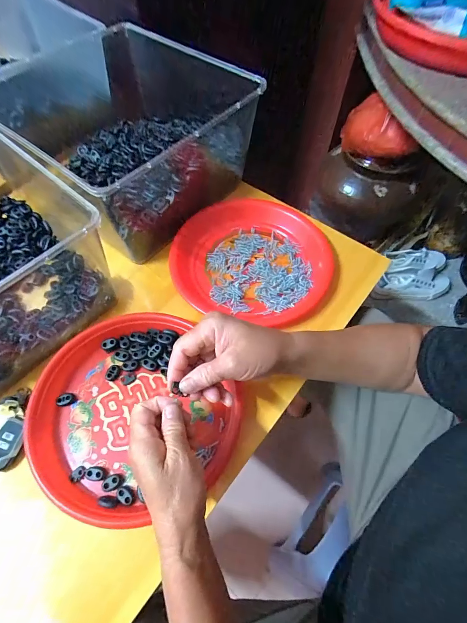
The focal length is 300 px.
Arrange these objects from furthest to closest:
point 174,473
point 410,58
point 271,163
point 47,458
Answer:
point 271,163 → point 410,58 → point 47,458 → point 174,473

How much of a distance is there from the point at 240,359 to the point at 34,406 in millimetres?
257

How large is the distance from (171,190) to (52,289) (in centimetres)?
22.1

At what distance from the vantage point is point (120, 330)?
1.281 feet

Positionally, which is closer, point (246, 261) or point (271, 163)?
point (246, 261)

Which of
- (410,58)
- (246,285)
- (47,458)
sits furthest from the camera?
(410,58)

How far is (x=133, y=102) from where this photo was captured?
2.247ft

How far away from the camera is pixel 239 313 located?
0.422 m

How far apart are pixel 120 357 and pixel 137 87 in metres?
0.567

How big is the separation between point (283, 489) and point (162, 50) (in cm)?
91.6

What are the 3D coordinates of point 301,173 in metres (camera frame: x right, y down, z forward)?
(0.248, -0.496, 1.189)

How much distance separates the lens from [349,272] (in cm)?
46.7

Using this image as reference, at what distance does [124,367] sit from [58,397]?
3.30 inches

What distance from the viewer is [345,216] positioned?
3.329ft

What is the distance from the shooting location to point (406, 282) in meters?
0.951

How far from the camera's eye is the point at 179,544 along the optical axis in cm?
19.9

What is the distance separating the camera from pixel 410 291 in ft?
3.141

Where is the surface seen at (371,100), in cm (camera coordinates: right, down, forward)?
(34.2, -51.4, 82.9)

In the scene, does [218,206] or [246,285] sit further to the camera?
[218,206]

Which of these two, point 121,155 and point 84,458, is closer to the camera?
point 84,458

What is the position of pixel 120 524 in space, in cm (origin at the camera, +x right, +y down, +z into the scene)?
(-11.0, 20.8, 26.3)

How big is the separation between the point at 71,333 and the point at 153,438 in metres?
0.220

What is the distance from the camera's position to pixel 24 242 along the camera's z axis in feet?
1.527
